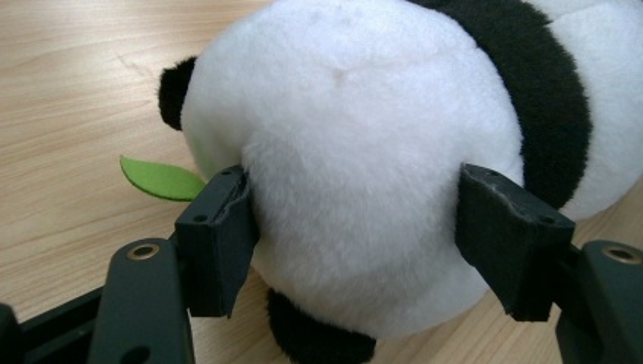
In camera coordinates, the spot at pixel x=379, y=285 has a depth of 8.8cm.
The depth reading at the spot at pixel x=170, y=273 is 6.2cm.
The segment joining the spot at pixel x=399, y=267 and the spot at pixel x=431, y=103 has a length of 4.5cm.
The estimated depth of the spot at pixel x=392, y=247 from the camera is 8.6cm.
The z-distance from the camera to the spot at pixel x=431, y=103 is 9.0cm.
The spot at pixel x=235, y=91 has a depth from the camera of 9.4cm.
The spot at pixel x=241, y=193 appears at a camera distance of 8.8cm.
